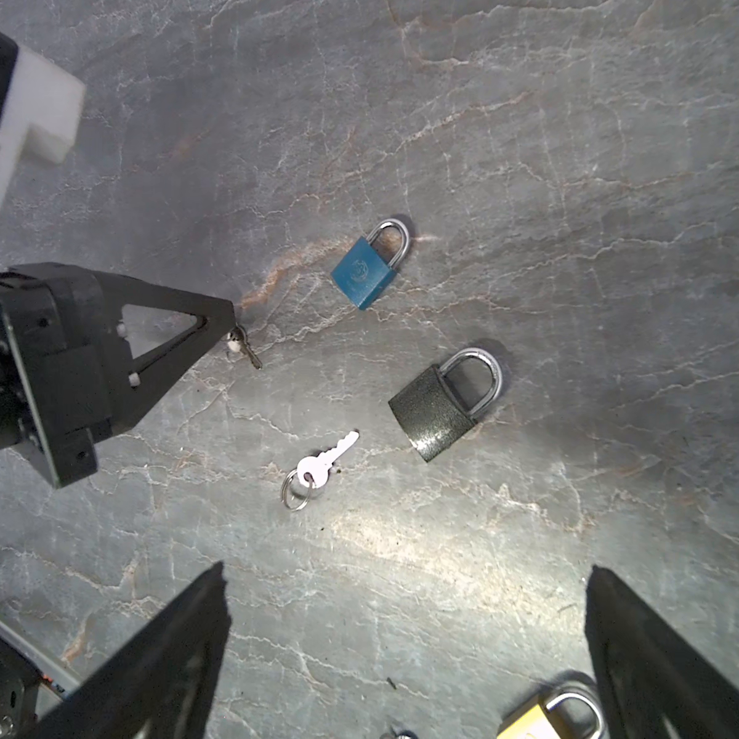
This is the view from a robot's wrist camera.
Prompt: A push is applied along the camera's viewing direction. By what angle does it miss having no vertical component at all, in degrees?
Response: 63

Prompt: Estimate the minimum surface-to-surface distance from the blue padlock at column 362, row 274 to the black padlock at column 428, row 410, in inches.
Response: 1.7

